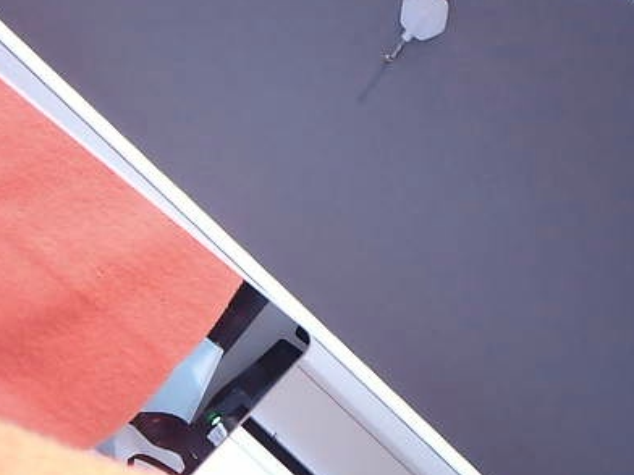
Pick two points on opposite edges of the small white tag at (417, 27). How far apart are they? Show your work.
Actual size: about 2.6 cm
Edge pixels: (400, 22), (438, 34)
Size in the image = sqrt((438 - 400)^2 + (34 - 22)^2) = 40 px
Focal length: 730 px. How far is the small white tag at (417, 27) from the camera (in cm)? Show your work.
Distance = focal length * actual size / size in the image = 730 * 2.6 / 40 = 47.5 cm
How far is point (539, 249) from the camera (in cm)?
51.9
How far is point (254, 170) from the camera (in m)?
0.55
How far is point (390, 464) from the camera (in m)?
0.58
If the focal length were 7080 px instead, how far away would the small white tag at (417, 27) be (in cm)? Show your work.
Distance = focal length * actual size / size in the image = 7080 * 2.6 / 40 = 460.2 cm
